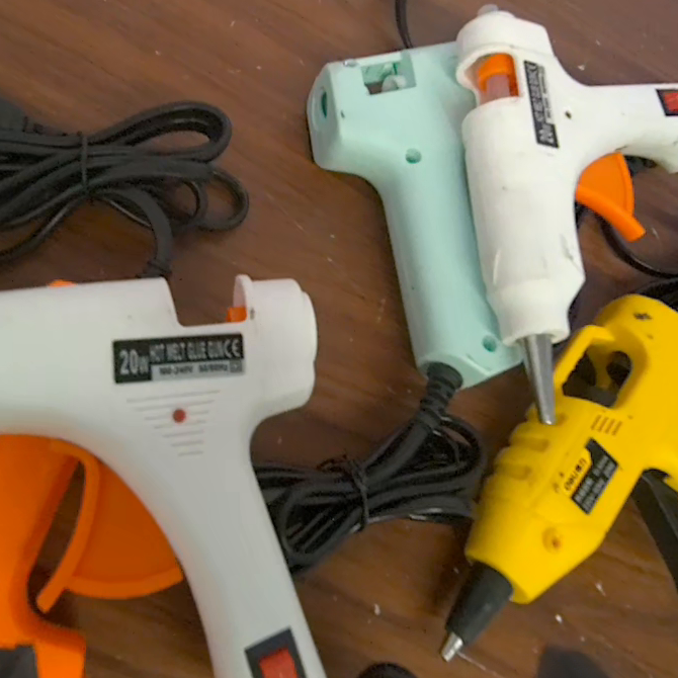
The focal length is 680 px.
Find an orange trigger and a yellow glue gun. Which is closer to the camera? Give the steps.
Orange trigger: pixel (606, 188), depth ≈ 23.5 cm
Yellow glue gun: pixel (640, 441), depth ≈ 21.3 cm
Compare the depths: 21.3 < 23.5
Closer to the camera: yellow glue gun
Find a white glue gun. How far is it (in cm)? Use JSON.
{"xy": [80, 365], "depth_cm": 14.4}
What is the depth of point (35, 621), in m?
0.158
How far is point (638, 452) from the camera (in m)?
0.212
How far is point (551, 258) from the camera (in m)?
0.202
